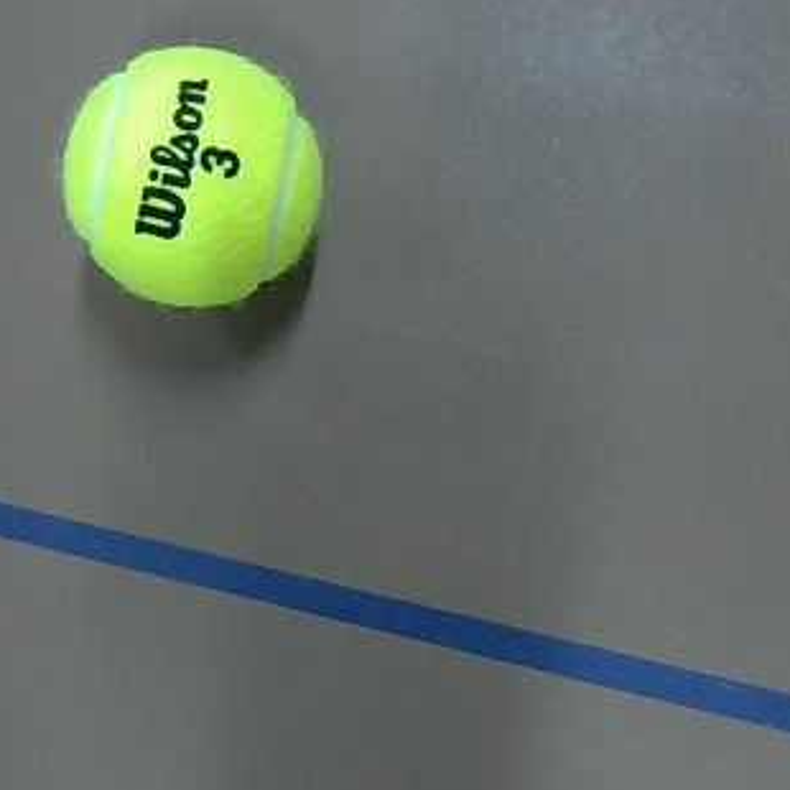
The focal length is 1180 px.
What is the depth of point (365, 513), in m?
0.340
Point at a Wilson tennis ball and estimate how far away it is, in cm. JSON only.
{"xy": [192, 156], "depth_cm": 28.9}
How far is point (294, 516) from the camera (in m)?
0.343
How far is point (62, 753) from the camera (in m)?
0.345
